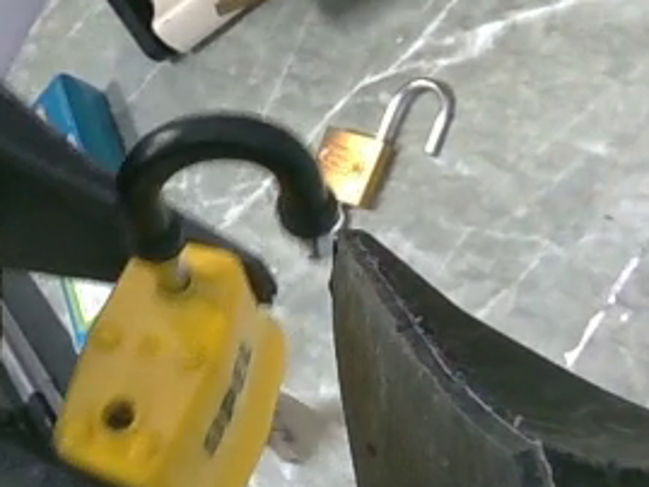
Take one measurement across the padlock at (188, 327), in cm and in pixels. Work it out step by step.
Physical size ~ 3.7 cm
Endpoints: (106, 302), (286, 357)
Apparent size = sqrt((286 - 106)**2 + (357 - 302)**2) = 188 px
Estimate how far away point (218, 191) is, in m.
0.514
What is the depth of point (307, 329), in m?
0.436
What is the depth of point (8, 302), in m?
0.645
